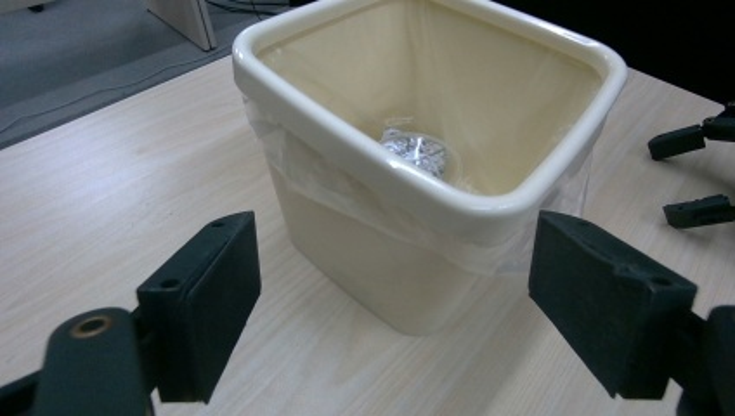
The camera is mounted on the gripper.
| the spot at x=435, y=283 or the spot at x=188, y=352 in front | The spot at x=188, y=352. |
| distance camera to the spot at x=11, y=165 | 12.8 inches. |
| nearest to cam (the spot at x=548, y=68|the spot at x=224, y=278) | The spot at x=224, y=278. |
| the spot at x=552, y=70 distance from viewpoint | 8.9 inches. |
